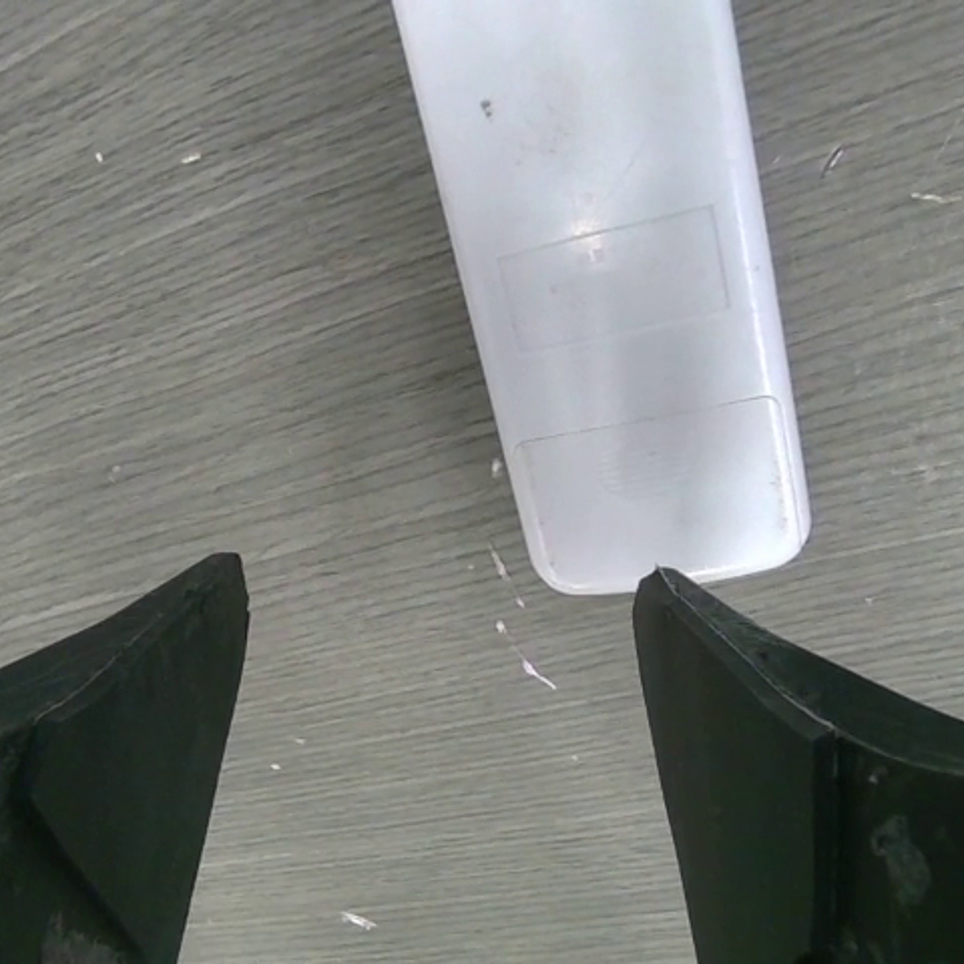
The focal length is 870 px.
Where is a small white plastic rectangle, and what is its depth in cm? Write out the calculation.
Location: (579, 91)
Endpoints: (468, 304), (767, 256)
Apparent span = sqrt((767 - 468)^2 + (304 - 256)^2) = 303 px
Real span ≈ 5.3 cm
Depth = focal length * real span / apparent span = 870 * 5.3 / 303 = 15.2 cm
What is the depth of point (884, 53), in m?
0.148
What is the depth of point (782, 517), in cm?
15.9
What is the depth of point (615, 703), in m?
0.199
